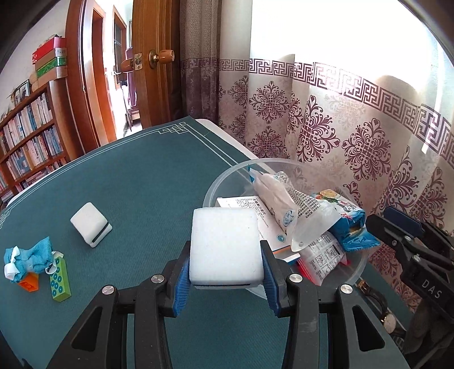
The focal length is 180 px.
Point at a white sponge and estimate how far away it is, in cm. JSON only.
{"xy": [226, 253], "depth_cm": 10.0}
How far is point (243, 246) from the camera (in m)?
0.10
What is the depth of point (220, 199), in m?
0.21
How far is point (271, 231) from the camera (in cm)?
19.1
